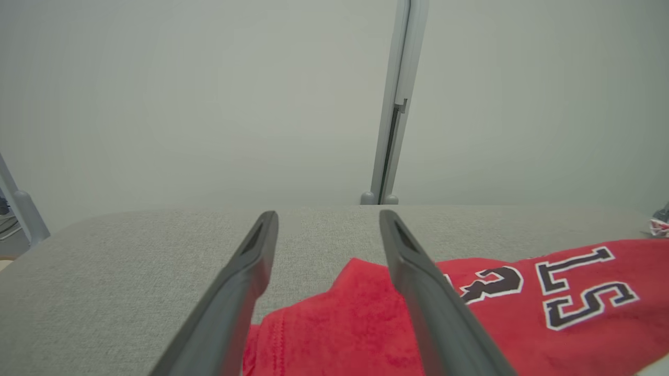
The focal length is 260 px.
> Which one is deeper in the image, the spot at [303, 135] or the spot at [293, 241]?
That's the spot at [303, 135].
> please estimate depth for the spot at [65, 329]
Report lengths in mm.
Somewhere near 199 millimetres.
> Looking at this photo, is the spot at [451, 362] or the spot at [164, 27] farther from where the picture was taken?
The spot at [164, 27] is the farther one.
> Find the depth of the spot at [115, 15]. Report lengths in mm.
The camera is 502 millimetres from the spot at [115, 15].
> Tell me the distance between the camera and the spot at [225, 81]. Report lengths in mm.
Its depth is about 587 millimetres.
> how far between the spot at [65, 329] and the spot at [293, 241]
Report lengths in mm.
roughly 221 millimetres
